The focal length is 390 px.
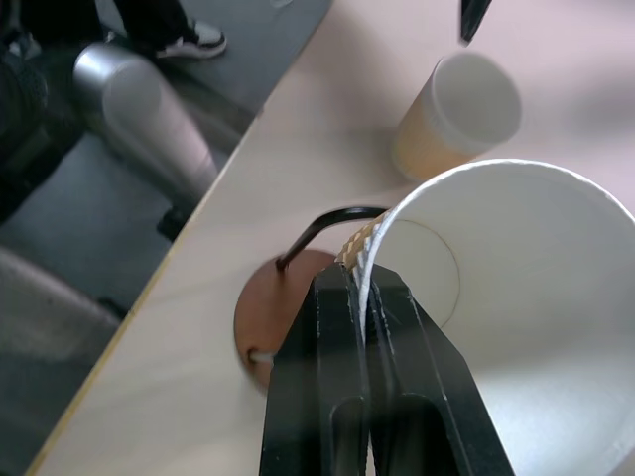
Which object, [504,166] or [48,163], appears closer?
[504,166]

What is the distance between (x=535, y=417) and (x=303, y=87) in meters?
0.29

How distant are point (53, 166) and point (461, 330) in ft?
1.30

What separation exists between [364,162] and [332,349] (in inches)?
10.91

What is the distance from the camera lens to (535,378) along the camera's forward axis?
11.1cm

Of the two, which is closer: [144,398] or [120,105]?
[144,398]

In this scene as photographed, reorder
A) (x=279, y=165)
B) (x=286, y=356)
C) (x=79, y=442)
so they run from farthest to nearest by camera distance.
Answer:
(x=279, y=165)
(x=79, y=442)
(x=286, y=356)

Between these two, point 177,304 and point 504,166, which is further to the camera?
point 177,304

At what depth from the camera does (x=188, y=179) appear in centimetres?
50.3

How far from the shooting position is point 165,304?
0.26 meters

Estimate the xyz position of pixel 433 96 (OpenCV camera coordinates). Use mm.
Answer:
(79, -94, 256)

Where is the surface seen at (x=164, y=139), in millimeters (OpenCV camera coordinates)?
(-166, -111, 434)

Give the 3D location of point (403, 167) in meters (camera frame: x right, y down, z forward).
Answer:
(0.075, -0.059, 0.324)

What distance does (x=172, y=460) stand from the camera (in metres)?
0.24

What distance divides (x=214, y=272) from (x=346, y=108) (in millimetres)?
177

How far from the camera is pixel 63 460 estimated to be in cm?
22.6

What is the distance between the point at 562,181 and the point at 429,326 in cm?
4.3

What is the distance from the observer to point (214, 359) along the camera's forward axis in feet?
0.85

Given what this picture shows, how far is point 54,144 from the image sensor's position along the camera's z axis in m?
0.37

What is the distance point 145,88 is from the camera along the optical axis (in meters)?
0.39

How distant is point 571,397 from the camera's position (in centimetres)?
10.2

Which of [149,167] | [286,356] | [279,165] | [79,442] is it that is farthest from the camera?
[149,167]

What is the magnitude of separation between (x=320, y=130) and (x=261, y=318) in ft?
0.52
